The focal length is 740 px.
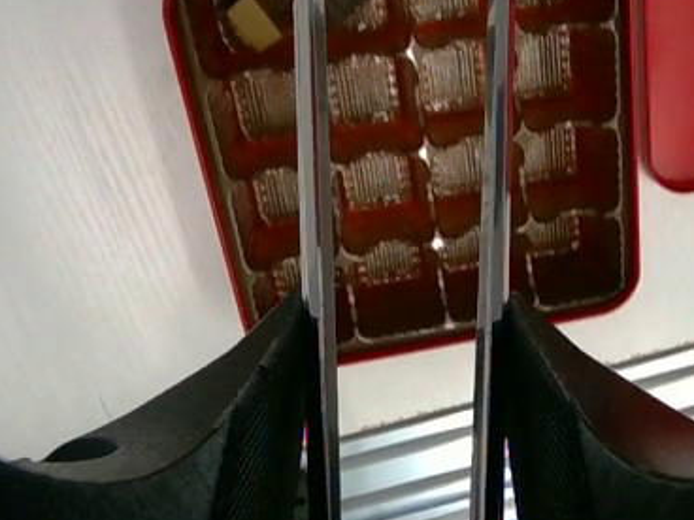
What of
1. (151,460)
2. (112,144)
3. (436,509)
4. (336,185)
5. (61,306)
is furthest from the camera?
(436,509)

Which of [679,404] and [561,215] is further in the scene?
[679,404]

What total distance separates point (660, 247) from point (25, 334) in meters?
0.338

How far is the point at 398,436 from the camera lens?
1.421 ft

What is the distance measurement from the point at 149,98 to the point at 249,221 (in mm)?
79

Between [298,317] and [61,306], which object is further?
[61,306]

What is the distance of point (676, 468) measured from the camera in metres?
0.064

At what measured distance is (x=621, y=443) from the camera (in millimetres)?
74

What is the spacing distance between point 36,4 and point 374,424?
10.77 inches

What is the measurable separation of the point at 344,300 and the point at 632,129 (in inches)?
5.94

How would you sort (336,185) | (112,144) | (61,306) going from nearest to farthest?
(336,185), (112,144), (61,306)

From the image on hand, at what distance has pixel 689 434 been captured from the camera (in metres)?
0.077

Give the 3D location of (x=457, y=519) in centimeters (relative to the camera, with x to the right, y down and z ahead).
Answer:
(6.8, 15.9, 45.8)

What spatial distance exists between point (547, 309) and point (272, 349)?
0.831ft

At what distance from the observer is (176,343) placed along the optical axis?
40.2cm

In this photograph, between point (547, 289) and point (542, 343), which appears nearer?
point (542, 343)

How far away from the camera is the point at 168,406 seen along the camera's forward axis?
93mm

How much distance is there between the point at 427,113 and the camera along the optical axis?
0.314m

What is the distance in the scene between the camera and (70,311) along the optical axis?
39.1 cm

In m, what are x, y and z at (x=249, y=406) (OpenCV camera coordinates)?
(-0.012, 0.018, 0.095)

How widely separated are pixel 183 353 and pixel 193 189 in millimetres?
92

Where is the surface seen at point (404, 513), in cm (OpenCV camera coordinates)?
(3.6, 15.3, 45.4)

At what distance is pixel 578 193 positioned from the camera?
33.0 centimetres
